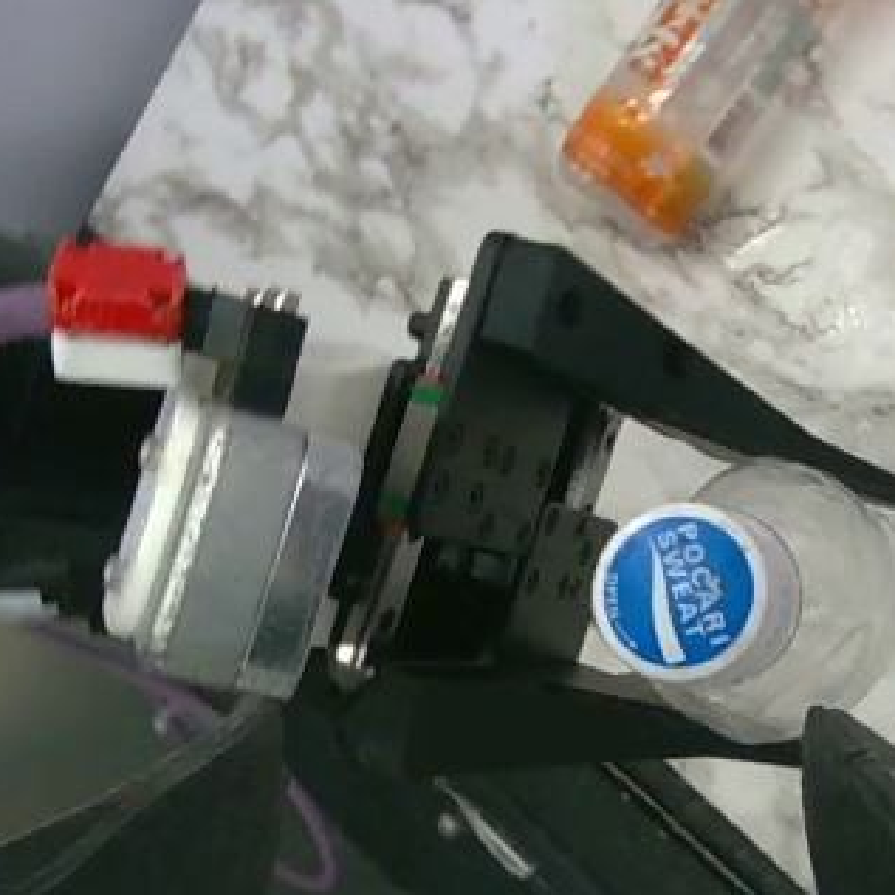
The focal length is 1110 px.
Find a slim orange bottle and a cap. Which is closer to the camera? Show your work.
Slim orange bottle: pixel (650, 145), depth ≈ 46.2 cm
Cap: pixel (695, 583), depth ≈ 17.4 cm
Compare the depths: 17.4 < 46.2
Closer: cap
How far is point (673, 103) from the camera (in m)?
0.457
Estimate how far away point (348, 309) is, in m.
0.604
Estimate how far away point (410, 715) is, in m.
0.210
